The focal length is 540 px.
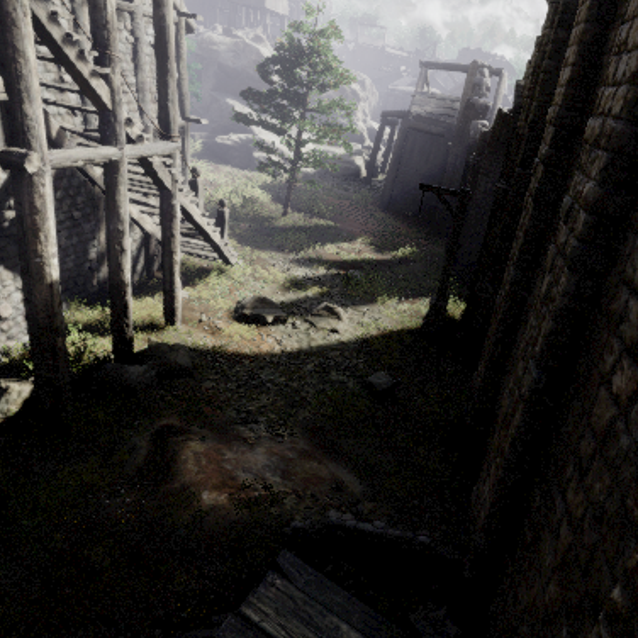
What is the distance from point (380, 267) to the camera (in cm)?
2277

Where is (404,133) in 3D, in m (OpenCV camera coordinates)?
(4.96, -10.26, 30.36)

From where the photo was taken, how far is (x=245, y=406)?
12.9 m

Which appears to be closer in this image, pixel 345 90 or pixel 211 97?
pixel 211 97

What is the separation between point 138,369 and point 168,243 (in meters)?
3.65

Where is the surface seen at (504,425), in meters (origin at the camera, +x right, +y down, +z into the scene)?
(2.81, 1.59, 7.73)

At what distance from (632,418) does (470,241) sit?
18.1 m

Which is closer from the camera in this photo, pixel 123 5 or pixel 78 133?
pixel 78 133

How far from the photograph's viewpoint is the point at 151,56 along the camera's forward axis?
1664 centimetres

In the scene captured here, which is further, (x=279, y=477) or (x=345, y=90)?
(x=345, y=90)

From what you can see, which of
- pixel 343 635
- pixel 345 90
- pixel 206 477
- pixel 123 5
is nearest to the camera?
pixel 343 635

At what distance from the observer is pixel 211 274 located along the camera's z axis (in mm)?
18595

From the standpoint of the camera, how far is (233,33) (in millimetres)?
39729

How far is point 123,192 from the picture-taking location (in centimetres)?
1209

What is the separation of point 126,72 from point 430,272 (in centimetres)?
1301

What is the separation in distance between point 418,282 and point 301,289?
520 cm

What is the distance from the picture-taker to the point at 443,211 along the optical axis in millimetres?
28483

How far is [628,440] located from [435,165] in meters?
28.3

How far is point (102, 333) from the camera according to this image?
48.7 ft

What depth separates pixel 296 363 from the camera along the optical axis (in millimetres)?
14966

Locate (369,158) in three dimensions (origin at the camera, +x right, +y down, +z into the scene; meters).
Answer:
(3.93, -11.57, 40.06)

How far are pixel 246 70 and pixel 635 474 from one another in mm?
38870

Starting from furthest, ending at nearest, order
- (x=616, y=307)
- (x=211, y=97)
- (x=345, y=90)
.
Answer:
(x=345, y=90) > (x=211, y=97) > (x=616, y=307)
